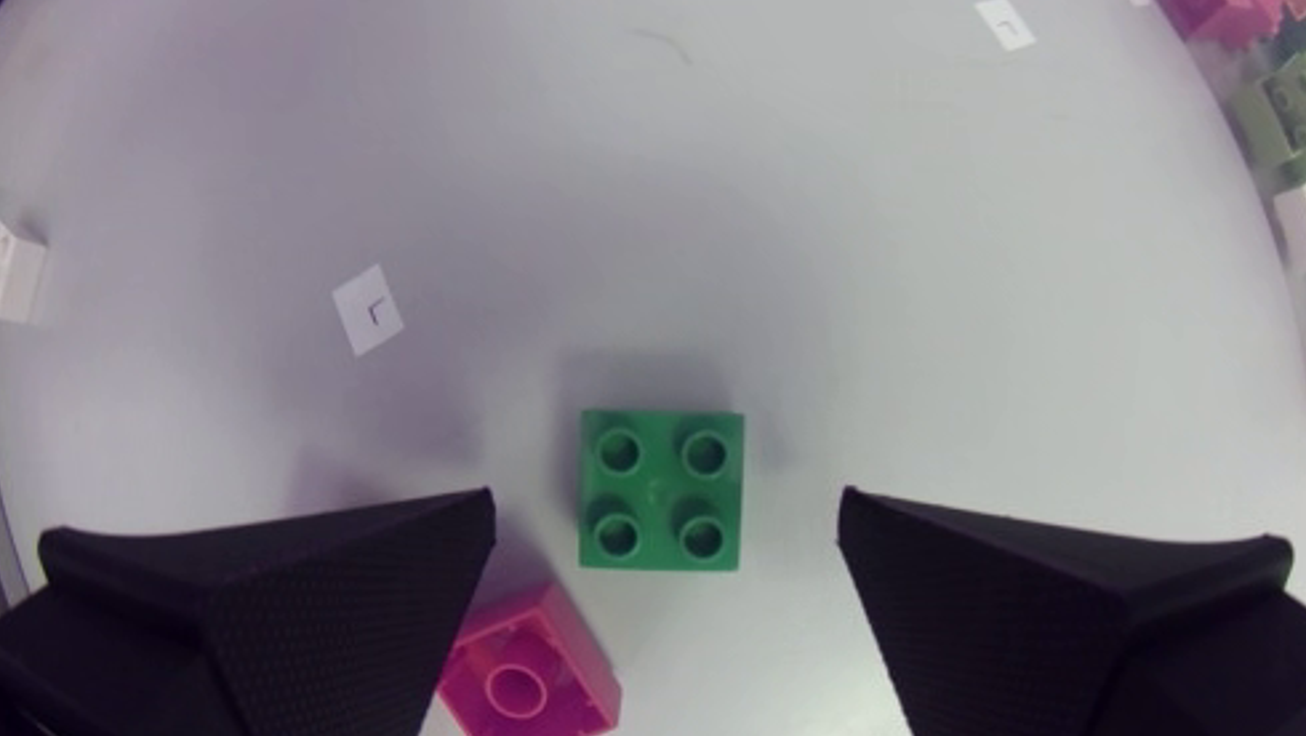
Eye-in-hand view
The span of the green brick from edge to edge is 31 mm.
